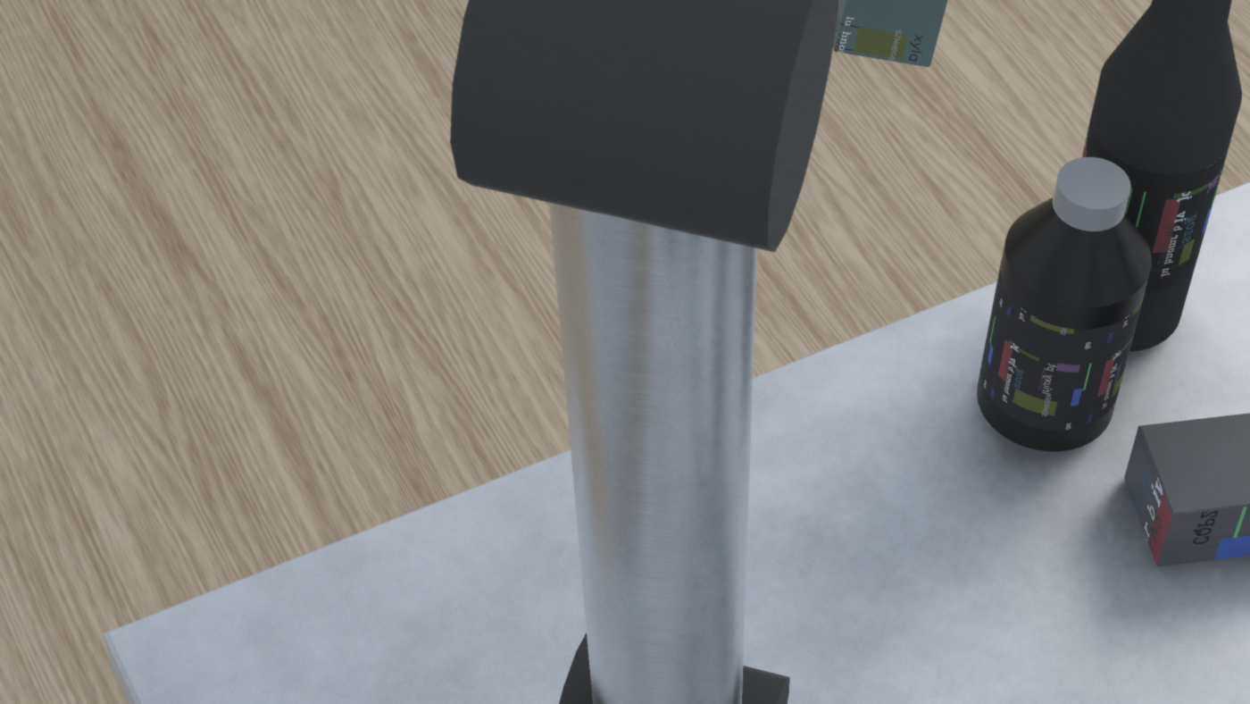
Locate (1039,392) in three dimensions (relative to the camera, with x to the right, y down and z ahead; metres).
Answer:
(0.179, 0.018, 1.063)

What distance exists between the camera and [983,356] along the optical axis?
3.586 ft

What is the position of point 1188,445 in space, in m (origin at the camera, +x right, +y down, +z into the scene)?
(0.240, 0.040, 1.046)

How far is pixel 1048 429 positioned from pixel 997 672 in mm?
122

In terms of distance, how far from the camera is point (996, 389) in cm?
108.2

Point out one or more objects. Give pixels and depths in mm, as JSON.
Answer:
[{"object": "bottle", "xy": [1064, 312], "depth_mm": 1022}]

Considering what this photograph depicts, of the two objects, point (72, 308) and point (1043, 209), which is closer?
point (1043, 209)

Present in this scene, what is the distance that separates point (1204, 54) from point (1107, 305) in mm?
110

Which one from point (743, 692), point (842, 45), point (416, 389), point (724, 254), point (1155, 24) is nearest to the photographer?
point (724, 254)

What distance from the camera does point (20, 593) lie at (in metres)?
2.016

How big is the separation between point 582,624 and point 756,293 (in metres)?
1.237

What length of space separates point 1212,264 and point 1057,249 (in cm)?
18.1

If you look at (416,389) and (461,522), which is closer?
(461,522)

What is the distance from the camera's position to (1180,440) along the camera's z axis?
1048 mm

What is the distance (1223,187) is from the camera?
2.342 m

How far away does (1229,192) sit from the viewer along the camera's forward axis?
1198mm

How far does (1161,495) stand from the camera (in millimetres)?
1034

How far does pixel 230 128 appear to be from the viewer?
2.374 meters
